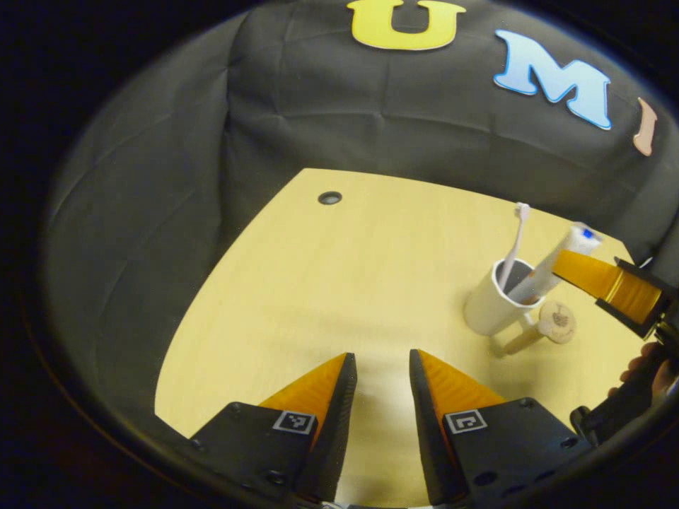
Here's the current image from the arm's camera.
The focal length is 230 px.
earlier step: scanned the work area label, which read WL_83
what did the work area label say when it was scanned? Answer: WL_83
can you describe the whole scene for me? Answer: a gripper with orange and black fingers is reaching over a light wooden table with a few items standing on its right side. dark fabric hangs around the table with big colorful letters on it. another orange-tipped gripper is coming in from the right.
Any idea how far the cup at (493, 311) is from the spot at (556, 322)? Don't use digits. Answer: nineteen centimetres
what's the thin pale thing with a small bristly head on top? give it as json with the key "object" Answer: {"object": "toothbrush"}
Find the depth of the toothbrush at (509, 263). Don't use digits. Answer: twenty-two centimetres
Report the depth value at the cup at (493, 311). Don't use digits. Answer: twenty-two centimetres
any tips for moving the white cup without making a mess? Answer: keep it upright, move slowly
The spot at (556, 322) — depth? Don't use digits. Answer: twenty-three centimetres
